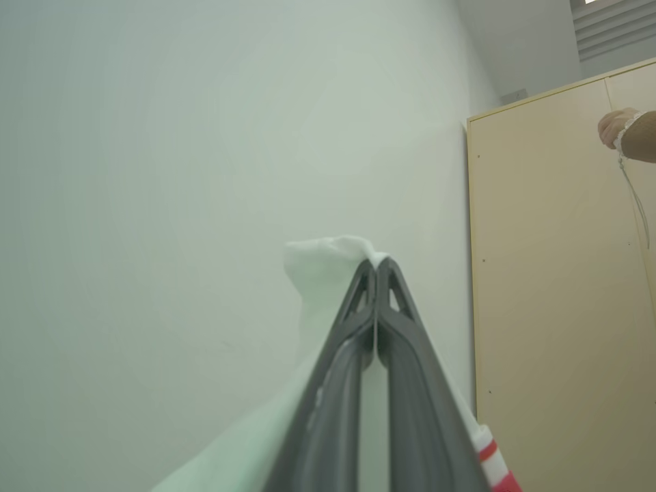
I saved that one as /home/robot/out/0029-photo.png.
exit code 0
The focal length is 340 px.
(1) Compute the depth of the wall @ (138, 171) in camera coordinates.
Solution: approx. 476 millimetres
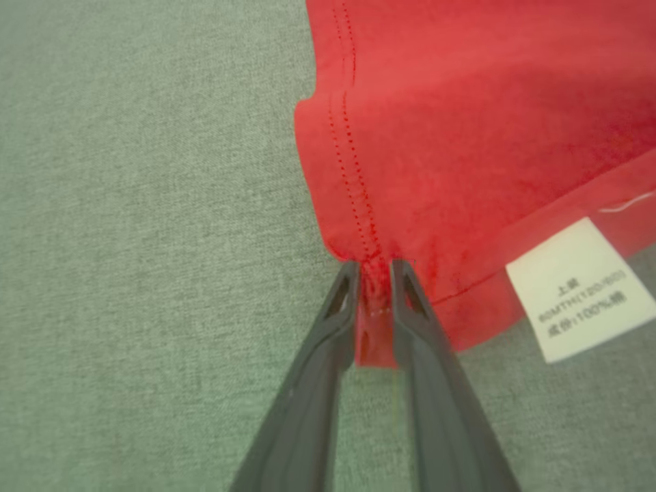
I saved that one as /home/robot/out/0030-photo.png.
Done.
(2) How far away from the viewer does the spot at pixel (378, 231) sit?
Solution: approx. 115 millimetres
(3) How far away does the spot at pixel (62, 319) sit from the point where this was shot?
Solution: approx. 135 millimetres
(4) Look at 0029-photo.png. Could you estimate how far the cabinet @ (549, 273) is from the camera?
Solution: approx. 906 millimetres
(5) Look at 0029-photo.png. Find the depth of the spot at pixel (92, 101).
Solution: approx. 439 millimetres
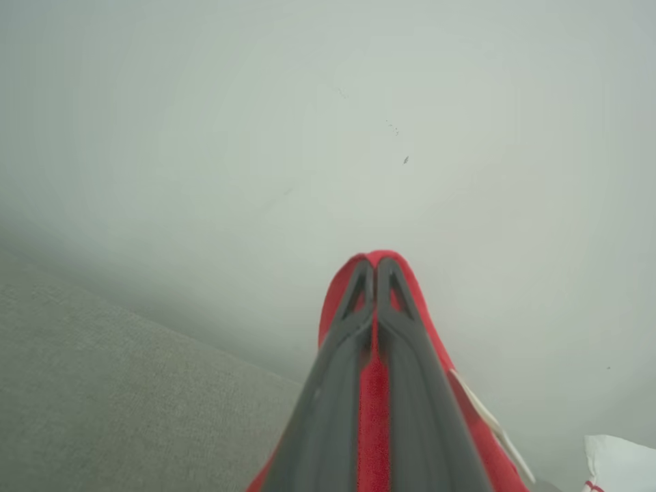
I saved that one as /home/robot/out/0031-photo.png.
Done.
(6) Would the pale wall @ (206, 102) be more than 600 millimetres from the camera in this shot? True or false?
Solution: false
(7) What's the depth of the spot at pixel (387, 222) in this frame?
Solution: approx. 405 millimetres
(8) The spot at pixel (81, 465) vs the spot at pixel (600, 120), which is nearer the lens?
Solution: the spot at pixel (81, 465)
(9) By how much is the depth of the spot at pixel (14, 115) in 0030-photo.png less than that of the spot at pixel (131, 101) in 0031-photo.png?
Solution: 160 millimetres
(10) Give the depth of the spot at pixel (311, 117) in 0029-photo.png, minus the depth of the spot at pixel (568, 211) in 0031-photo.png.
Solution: 329 millimetres
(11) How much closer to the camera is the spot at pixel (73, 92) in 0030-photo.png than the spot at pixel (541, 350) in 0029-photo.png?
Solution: 639 millimetres
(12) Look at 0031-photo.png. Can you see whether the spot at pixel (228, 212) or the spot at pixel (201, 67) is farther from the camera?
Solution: the spot at pixel (228, 212)
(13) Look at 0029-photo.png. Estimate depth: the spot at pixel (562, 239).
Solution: approx. 920 millimetres
